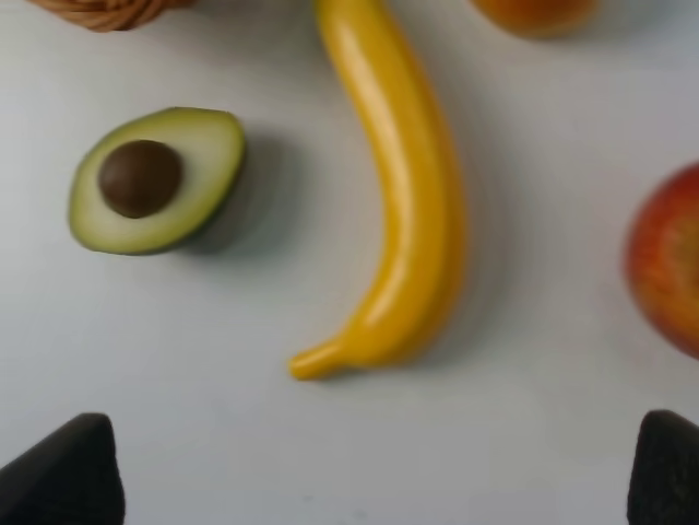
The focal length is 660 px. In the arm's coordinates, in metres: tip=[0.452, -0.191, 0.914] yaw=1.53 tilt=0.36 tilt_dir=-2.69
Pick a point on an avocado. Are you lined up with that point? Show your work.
Avocado: pixel (160, 181)
Spot straight below the gripper: (425, 310)
Offset right in the picture ≈ -0.118 m
Offset up in the picture ≈ 0.057 m
Picture right, in the arm's axes = (cos(yaw), sin(yaw)) = (cos(1.53), sin(1.53)) = (0.041, 0.999)
Picture up, in the arm's axes = (-sin(yaw), cos(yaw)) = (-0.999, 0.041)
Move = offset right × picture right + offset up × picture up = -0.118 × (0.041, 0.999) + 0.057 × (-0.999, 0.041) = (-0.062, -0.116) m
Goal = tip + move = (0.452, -0.191) + (-0.062, -0.116) = (0.390, -0.307) m
Length of the move = √((-0.062)² + (-0.116)²) = 0.132 m
Lined up (within 0.02 m)? 0.132 ≥ 0.02, so no
